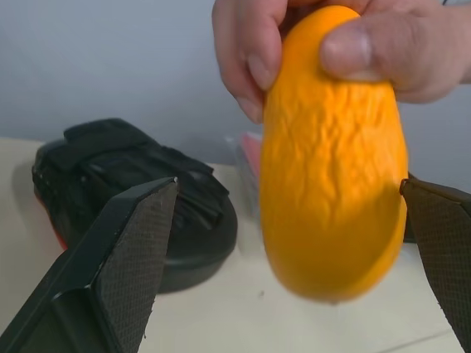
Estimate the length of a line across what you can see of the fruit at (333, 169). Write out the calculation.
Actual span ≈ 10.8 cm
Edge pixels: (333, 6), (333, 300)
Apparent span = 300 - 6 = 294 px
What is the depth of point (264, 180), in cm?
11.4
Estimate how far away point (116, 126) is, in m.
0.413
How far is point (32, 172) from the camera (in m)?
0.365
